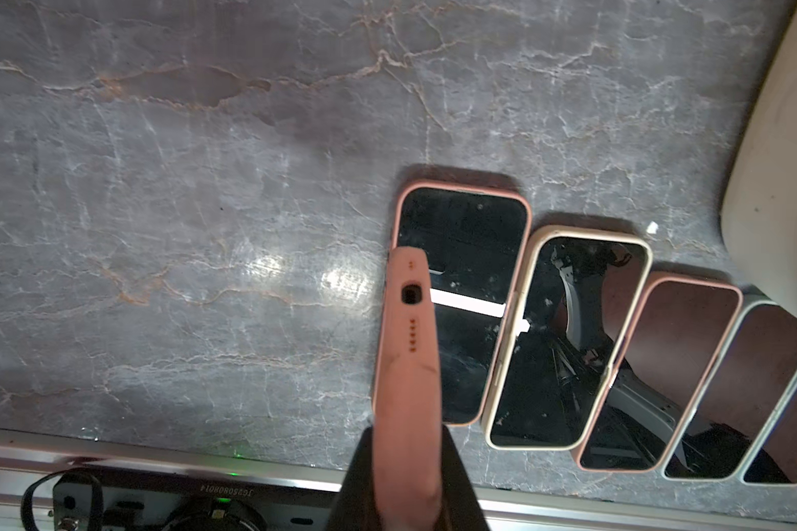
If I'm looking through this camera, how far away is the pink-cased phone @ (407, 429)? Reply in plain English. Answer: 6.2 centimetres, roughly.
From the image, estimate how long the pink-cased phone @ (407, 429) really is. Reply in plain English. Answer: It measures roughly 6.6 centimetres.
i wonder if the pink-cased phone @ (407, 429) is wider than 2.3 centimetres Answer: no
